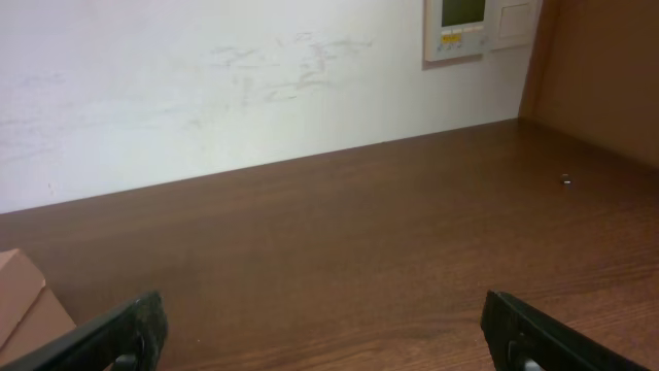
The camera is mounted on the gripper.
Is the camera more than 200 mm away from pixel (291, 245)? Write 1 for yes and 0 for no. -> 1
What's the z-distance of pixel (533, 336) from the camera, in mm? -> Around 73 mm.
Estimate the real-world distance between pixel (620, 210) and pixel (132, 191). In mm, please. -> They're about 727 mm apart.
Depth estimate for pixel (620, 210), please. In mm, please. -> It's 398 mm away.
What's the z-distance of pixel (132, 191) from the camera, in mm? -> I'd estimate 593 mm.
Quick one: depth of pixel (310, 278), in mm? -> Approximately 354 mm.
I want to know how far pixel (460, 77) is from the camera. In mm, please. -> Roughly 638 mm from the viewpoint.
How far are pixel (460, 77) and pixel (310, 278) from each other, in mm? -> Around 499 mm, point to point.
